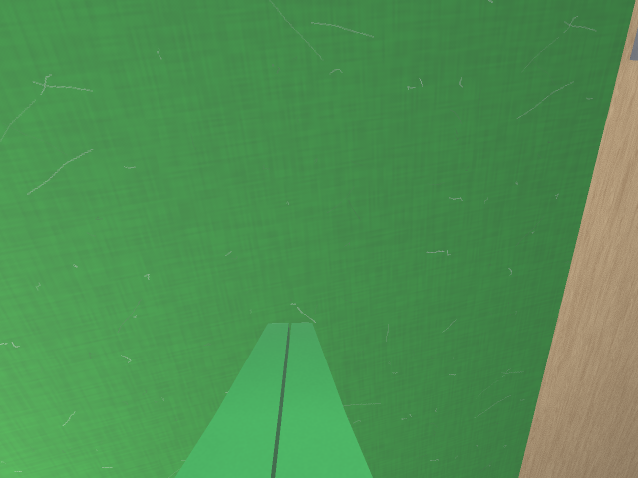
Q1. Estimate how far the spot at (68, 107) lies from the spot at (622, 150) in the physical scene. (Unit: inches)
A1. It's about 72.3 in.

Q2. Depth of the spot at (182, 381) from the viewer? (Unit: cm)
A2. 34.7 cm from the camera.

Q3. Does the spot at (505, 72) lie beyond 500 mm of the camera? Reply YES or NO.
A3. NO

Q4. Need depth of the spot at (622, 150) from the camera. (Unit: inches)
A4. 60.7 in from the camera.

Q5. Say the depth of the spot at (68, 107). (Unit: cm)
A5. Maybe 23.7 cm.

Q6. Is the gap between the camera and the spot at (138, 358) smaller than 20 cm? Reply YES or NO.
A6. NO

